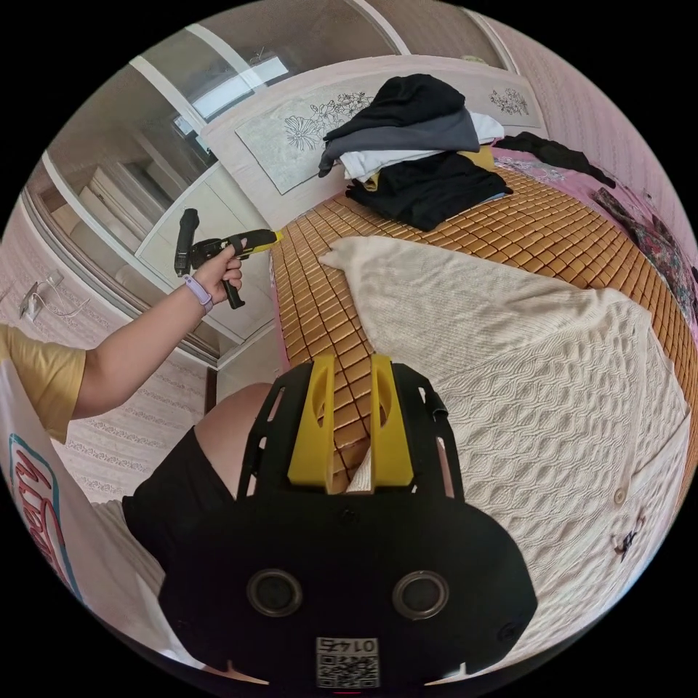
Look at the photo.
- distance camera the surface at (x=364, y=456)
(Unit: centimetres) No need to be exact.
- It's 20 centimetres away.
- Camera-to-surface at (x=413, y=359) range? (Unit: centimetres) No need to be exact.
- Approximately 22 centimetres.
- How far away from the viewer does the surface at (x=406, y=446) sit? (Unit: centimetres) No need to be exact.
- Looks like 7 centimetres.
